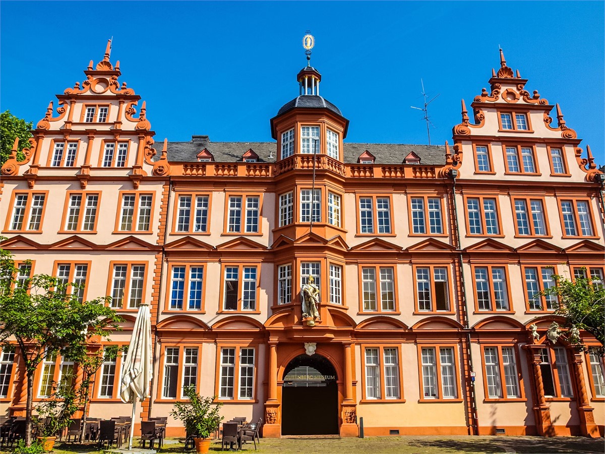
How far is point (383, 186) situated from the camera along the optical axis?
28.3 m

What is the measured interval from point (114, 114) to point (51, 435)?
59.8 ft

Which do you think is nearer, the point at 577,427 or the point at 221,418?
the point at 221,418

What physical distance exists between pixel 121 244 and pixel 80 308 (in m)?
7.34

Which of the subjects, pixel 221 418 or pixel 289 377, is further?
pixel 289 377

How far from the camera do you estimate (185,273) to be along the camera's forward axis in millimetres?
26438

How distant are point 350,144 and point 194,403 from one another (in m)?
21.0

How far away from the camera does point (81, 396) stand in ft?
66.8

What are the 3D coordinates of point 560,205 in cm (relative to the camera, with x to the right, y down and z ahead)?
(1456, -124, 2856)

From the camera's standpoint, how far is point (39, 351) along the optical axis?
1952cm

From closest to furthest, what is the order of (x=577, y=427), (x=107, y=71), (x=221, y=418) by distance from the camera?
(x=221, y=418), (x=577, y=427), (x=107, y=71)

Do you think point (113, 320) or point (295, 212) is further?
point (295, 212)

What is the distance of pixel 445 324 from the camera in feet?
84.9

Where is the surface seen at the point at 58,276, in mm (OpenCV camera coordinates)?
(-12585, 2564, 26172)

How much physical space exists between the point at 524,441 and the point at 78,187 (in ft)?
83.7

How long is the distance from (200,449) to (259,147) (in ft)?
66.6

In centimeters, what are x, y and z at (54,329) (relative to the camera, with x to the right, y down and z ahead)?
(-956, 395, 1952)

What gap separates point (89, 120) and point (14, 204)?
6.26m

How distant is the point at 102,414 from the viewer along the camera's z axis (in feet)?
78.4

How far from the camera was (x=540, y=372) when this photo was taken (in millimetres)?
25094

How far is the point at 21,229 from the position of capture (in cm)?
2703

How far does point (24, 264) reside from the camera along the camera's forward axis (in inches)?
1034

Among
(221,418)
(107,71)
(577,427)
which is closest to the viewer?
(221,418)
